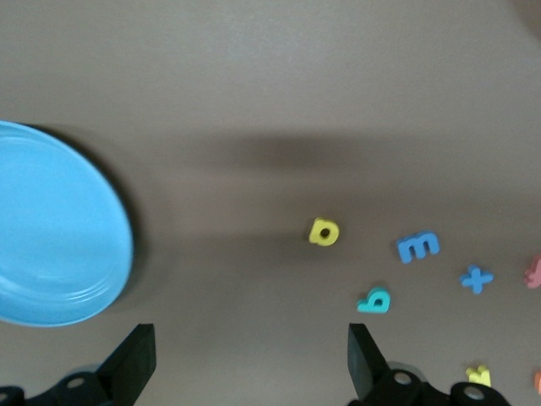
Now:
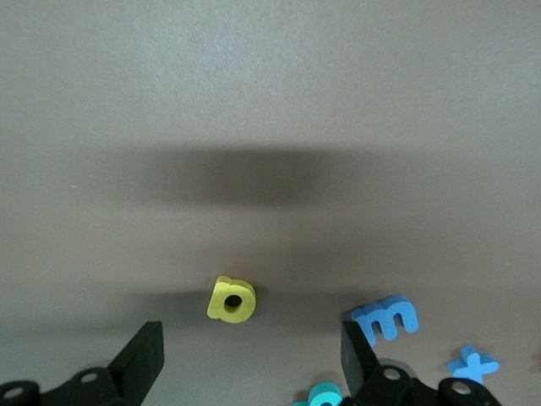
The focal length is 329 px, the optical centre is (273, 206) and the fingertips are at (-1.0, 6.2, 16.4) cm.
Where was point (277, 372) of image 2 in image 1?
[349, 279]
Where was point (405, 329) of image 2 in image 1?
[430, 252]
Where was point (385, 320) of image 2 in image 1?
[418, 245]
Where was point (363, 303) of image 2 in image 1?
[404, 233]
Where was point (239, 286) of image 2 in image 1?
[328, 222]
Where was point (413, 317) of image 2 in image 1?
[436, 244]
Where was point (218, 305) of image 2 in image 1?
[316, 235]
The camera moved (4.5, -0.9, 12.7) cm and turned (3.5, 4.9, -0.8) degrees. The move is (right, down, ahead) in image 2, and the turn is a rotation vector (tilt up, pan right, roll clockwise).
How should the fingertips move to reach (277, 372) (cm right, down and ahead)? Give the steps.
Same point in image 1: (349, 279)
Lens distortion: small
Corrected for the turn = (349, 279) rotated by (-3.5, -4.9, 0.8) degrees = (320, 300)
Parallax in y = 300 − 372 = -72 px
Pixels from centre = 300 − 206 = 94 px
Depth = (focal length × move down − pixels from centre × move ahead) ÷ parallax = (329 × (-0.9) − 94 × 12.7) ÷ (-72) = (-296.1 − 1193.8) ÷ (-72) = -1489.9 ÷ (-72) = 20.7 cm
Right of the camera = (x − centre x) × depth ÷ focal length = (277 − 273) × 20.7 ÷ 329 = 0.3 cm
Down from the camera = (y − centre y) × depth ÷ focal length = (372 − 206) × 20.7 ÷ 329 = 10.4 cm
From the fingertips = (right, down, depth) − fingertips = (0.3, 10.4, 20.7) − (-1.0, 6.2, 16.4) = (1.3, 4.2, 4.3) cm
Would closing now pinch that exact spot? no
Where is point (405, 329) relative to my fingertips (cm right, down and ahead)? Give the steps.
Same point in image 1: (430, 252)
Lens distortion: small
Corrected for the turn = (430, 252) rotated by (-3.5, -4.9, 0.8) degrees = (397, 273)
Parallax in y = 273 − 329 = -56 px
Pixels from centre = 273 − 206 = 67 px
Depth = (focal length × move down − pixels from centre × move ahead) ÷ parallax = (329 × (-0.9) − 67 × 12.7) ÷ (-56) = (-296.1 − 850.9) ÷ (-56) = -1147 ÷ (-56) = 20.5 cm
Right of the camera = (x − centre x) × depth ÷ focal length = (405 − 273) × 20.5 ÷ 329 = 8.2 cm
Down from the camera = (y − centre y) × depth ÷ focal length = (329 − 206) × 20.5 ÷ 329 = 7.7 cm
From the fingertips = (right, down, depth) − fingertips = (8.2, 7.7, 20.5) − (-1.0, 6.2, 16.4) = (9.2, 1.5, 4.1) cm
Would closing now pinch that exact spot? no
